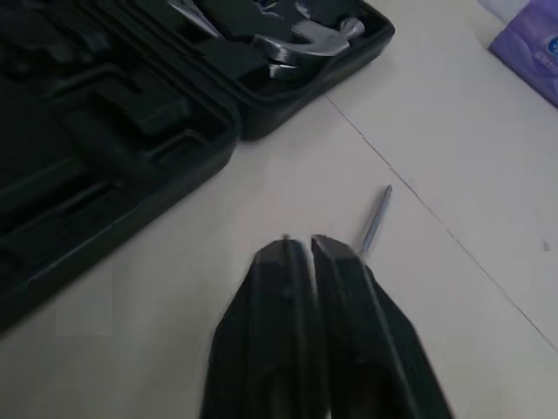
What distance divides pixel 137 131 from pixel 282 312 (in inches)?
5.14

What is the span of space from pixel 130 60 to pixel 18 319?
0.135 m

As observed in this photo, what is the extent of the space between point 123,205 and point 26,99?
0.228 feet

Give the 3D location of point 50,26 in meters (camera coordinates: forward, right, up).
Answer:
(0.176, -0.119, 0.097)

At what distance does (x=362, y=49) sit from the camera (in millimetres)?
257

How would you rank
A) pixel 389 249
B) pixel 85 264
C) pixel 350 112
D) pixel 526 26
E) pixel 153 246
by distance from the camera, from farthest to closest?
pixel 526 26 → pixel 350 112 → pixel 389 249 → pixel 153 246 → pixel 85 264

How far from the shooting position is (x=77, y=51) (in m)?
0.176

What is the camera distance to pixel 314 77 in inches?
8.77

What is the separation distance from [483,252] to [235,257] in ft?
0.548

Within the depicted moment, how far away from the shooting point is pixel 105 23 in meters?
0.191

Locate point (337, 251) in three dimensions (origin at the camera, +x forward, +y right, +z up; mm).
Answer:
(78, 13, -9)

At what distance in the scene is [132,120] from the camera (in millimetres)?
160

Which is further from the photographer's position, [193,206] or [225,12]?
[225,12]

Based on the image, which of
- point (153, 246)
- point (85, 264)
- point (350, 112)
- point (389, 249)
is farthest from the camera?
point (350, 112)

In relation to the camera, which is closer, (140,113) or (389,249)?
(140,113)

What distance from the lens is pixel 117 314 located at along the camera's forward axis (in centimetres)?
13.4

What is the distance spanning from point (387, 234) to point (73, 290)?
0.536 ft

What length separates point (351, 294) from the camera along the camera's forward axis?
0.066 metres

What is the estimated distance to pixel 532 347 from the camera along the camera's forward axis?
0.636 ft

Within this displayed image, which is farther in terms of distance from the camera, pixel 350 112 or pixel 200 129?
pixel 350 112

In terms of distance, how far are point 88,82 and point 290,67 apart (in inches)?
4.68

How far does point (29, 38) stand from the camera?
0.549ft

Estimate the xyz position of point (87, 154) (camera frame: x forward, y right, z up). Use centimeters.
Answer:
(14.6, -8.3, 2.5)
